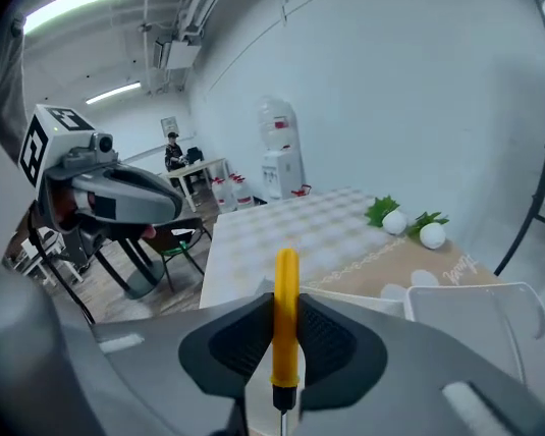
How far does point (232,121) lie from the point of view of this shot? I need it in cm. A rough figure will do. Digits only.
199

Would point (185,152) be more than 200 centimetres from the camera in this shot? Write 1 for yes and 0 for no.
1

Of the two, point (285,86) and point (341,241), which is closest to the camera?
point (341,241)

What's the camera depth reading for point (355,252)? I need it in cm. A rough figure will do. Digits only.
30

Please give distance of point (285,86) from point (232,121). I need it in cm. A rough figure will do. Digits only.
117

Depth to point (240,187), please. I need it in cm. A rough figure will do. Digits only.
196

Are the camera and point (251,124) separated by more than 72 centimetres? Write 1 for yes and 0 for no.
1

